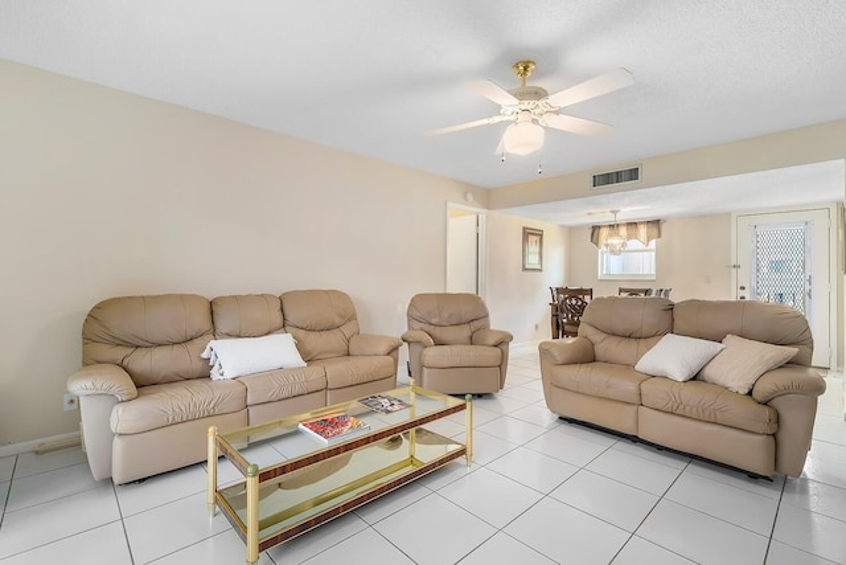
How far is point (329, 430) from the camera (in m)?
1.94
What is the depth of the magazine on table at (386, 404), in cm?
235.7
